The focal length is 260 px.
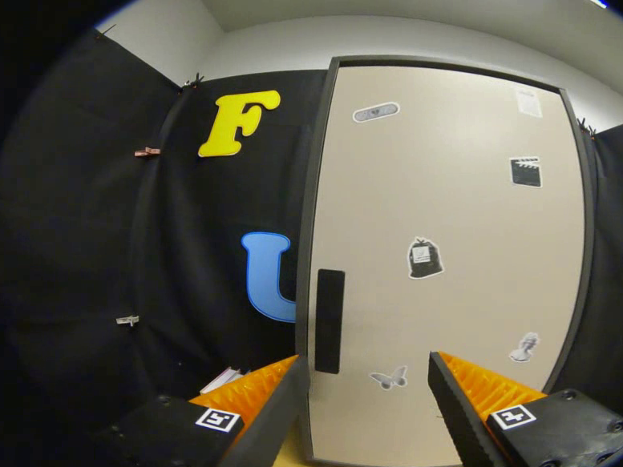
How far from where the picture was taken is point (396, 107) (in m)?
0.30

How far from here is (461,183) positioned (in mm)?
264

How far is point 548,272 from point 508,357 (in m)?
0.14

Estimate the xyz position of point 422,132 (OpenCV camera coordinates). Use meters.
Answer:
(0.131, -0.148, 0.285)

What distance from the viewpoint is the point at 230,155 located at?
2.848 ft

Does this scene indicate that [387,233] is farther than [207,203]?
No

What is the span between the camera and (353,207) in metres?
0.30

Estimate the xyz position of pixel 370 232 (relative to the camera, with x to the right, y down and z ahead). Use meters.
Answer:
(0.067, -0.001, 0.296)

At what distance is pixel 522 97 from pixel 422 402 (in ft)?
1.70

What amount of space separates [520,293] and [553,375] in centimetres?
17.3

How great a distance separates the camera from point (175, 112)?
0.92 meters

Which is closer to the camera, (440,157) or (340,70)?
(440,157)

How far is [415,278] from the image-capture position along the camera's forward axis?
0.27 m

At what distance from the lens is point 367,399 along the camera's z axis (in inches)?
11.08

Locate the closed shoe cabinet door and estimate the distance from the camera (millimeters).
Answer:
[447, 267], 263 millimeters

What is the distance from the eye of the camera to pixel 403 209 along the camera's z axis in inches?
11.23

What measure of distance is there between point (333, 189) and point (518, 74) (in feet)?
1.20

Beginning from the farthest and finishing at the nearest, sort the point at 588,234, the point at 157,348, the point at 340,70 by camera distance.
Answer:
the point at 157,348
the point at 340,70
the point at 588,234
